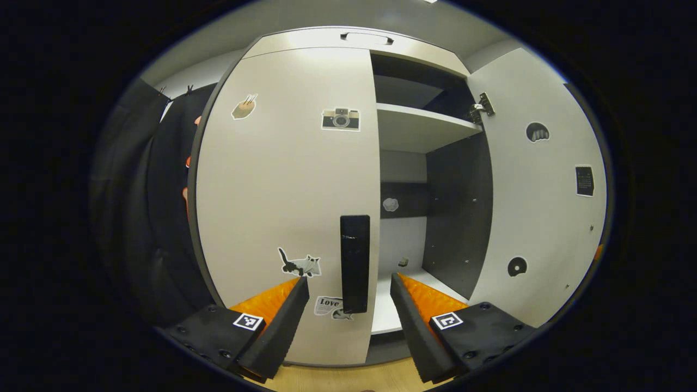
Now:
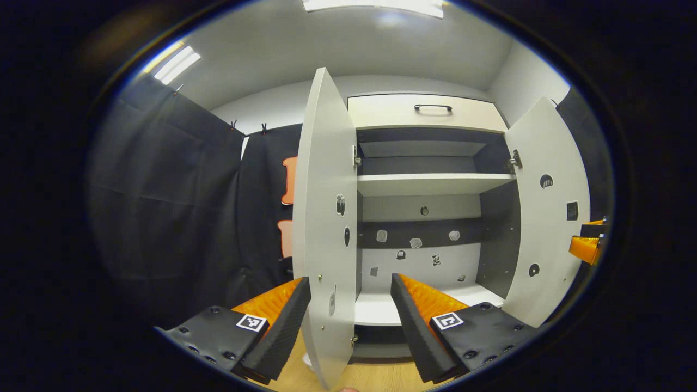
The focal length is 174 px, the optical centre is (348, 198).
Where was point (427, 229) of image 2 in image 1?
hidden
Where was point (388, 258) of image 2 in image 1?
hidden
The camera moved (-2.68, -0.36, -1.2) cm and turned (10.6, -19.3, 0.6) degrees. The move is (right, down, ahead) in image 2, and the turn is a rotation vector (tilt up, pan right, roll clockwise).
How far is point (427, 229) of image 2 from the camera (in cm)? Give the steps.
Same point in image 1: hidden, so can't triangulate
Depth ≈ 33.4 cm
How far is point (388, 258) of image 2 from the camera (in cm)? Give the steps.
Same point in image 1: hidden, so can't triangulate
Depth ≈ 34.9 cm
